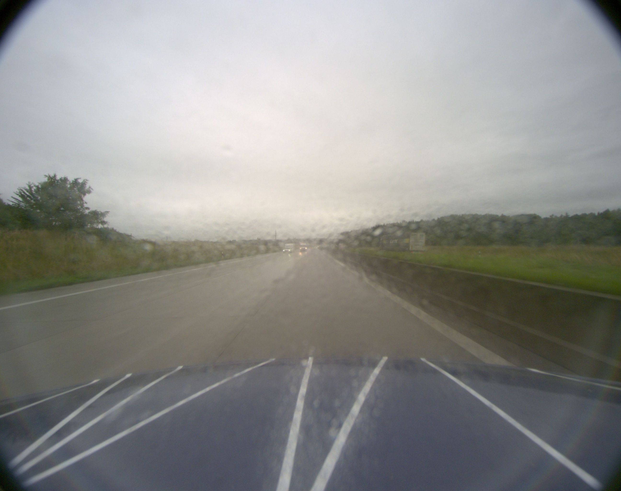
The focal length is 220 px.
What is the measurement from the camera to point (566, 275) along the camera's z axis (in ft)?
15.7

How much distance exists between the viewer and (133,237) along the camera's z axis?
23510 mm

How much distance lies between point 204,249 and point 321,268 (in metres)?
26.0

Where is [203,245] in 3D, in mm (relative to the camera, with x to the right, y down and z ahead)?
(-17627, -413, 35550)

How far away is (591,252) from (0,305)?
1626 inches

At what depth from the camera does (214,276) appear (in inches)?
496

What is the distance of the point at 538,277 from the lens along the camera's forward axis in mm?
4916

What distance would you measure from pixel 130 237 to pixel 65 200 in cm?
1560

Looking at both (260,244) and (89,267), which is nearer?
(89,267)

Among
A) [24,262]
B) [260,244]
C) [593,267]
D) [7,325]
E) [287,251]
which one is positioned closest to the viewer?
[7,325]

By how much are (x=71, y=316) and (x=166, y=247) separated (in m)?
23.8

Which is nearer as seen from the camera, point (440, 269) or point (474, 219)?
point (440, 269)

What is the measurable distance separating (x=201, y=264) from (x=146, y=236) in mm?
8902

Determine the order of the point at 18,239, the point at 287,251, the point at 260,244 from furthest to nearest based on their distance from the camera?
the point at 260,244, the point at 287,251, the point at 18,239

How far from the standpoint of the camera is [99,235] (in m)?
20.0

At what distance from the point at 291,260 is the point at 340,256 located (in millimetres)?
5640

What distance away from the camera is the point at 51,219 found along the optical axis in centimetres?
3002

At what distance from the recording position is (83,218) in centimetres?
3198

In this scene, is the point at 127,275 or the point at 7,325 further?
the point at 127,275

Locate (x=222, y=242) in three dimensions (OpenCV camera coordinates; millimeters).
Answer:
(-19534, -1123, 47867)

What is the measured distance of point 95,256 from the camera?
16.8 m

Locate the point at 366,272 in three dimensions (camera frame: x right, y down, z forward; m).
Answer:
(3.02, 1.34, 11.97)

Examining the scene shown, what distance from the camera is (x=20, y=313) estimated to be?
6.21m
